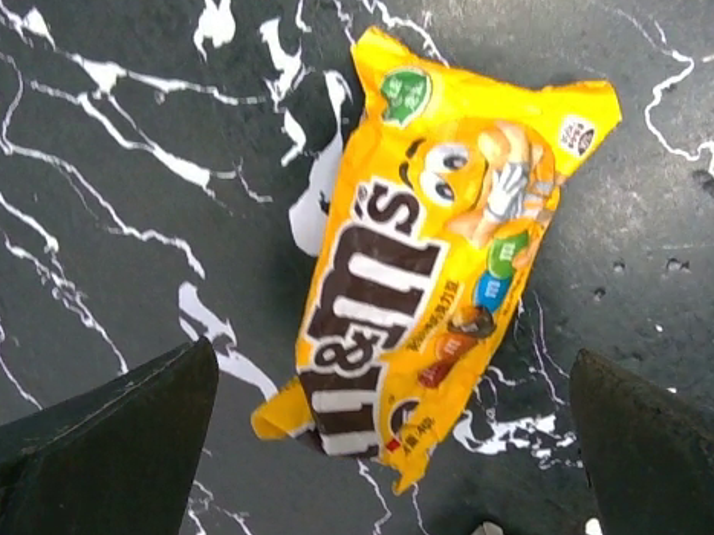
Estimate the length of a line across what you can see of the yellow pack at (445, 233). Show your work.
Physical span ≈ 10.3 cm
Edges: (383, 461), (488, 78)
Span in the image = √((488 − 383)² + (461 − 78)²) = 397 px
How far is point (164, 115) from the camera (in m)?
0.160
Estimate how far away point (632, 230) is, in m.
0.163
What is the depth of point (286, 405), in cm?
15.8
